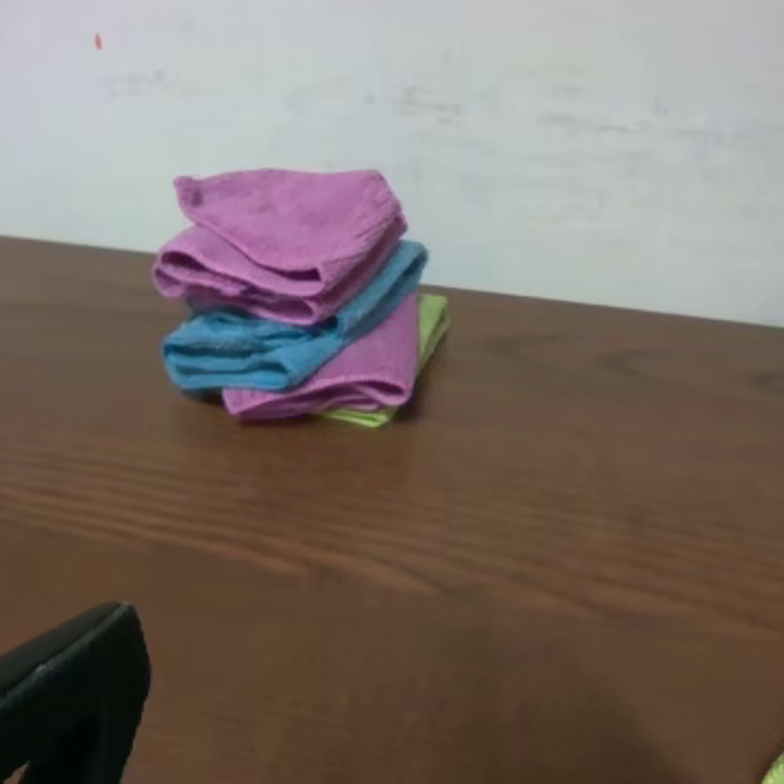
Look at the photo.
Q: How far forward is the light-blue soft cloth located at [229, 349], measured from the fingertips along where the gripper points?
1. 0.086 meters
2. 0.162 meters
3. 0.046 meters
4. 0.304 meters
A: 4
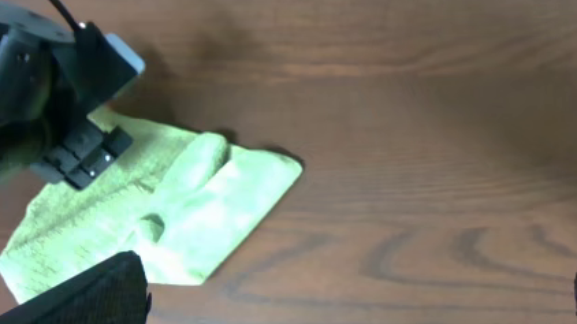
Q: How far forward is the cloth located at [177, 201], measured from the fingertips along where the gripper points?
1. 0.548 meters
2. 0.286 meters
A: 2
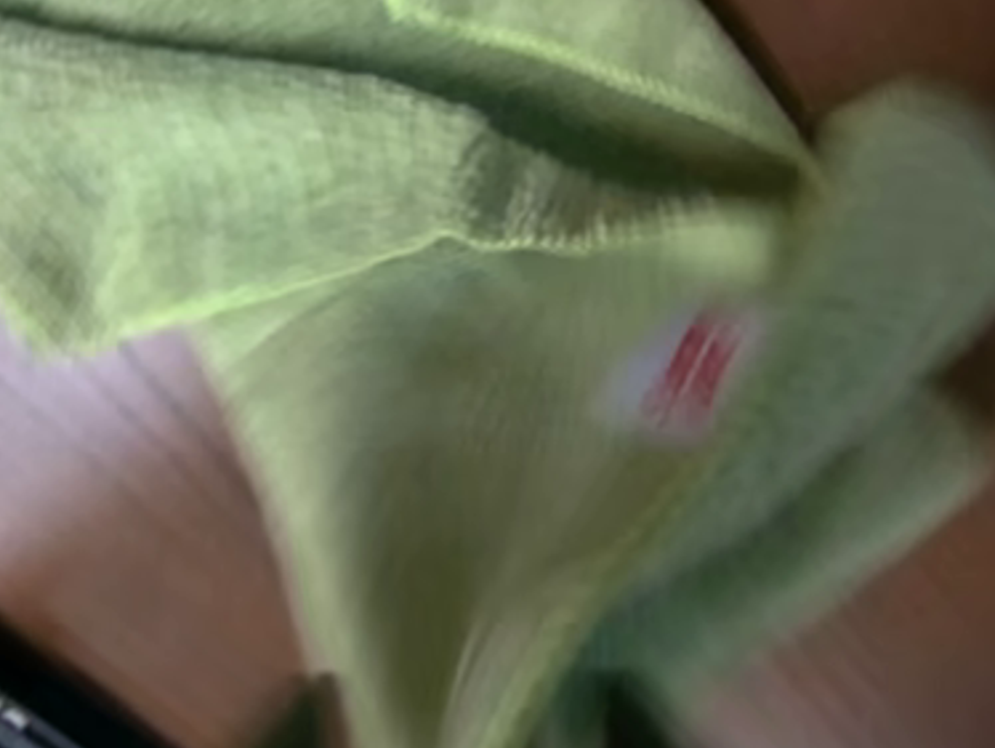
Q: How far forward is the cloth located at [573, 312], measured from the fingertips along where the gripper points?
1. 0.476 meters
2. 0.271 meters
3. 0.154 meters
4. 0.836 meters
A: 3
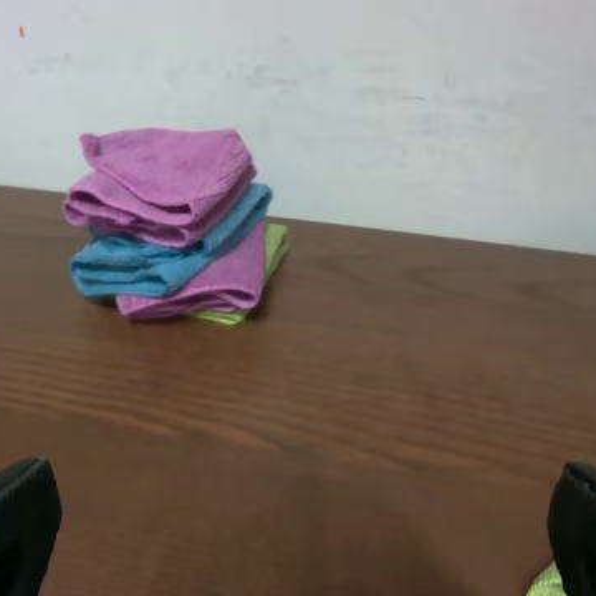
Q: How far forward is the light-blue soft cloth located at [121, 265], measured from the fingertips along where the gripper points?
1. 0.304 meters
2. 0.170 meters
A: 1
